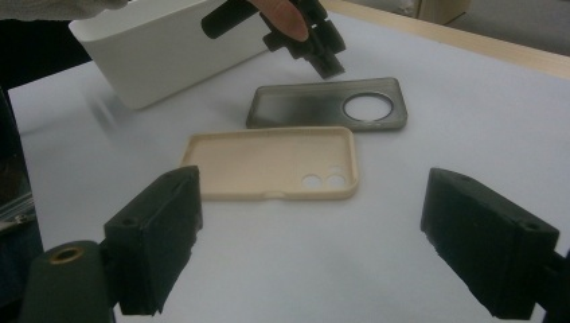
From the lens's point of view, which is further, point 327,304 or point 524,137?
point 524,137

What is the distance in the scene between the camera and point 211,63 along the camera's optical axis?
1.262 ft

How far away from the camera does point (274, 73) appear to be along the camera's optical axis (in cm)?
38.8

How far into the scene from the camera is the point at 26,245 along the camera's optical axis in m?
0.30

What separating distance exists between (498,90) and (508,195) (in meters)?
0.15

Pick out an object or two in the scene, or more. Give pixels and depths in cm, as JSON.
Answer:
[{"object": "beige case", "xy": [269, 162], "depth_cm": 27.7}]

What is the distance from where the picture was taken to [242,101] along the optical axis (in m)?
0.35

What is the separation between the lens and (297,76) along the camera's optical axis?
0.38 m

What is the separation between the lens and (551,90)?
0.986 feet

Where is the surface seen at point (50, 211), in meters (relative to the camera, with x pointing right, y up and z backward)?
(-0.215, -0.047, -0.267)

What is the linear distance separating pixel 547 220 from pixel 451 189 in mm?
188

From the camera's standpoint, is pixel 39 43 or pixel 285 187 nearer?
pixel 285 187

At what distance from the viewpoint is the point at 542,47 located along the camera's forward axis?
1551mm

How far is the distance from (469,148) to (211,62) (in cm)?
31.3

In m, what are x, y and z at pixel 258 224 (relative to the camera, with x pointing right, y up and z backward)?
(-0.020, -0.050, -0.233)

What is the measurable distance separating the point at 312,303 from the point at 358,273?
0.120 feet

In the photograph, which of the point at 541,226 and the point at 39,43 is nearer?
the point at 541,226

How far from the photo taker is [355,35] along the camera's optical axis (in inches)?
17.26
